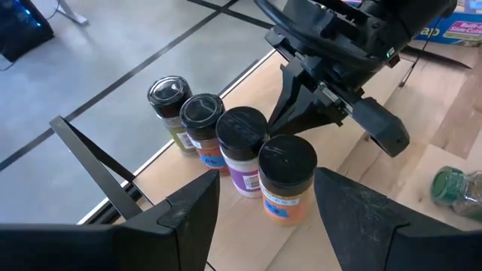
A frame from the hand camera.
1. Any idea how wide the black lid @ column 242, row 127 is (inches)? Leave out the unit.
1.6
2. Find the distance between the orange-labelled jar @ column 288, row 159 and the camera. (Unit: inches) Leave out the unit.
7.1
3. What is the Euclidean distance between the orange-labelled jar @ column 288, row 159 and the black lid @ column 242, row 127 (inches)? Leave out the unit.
1.9
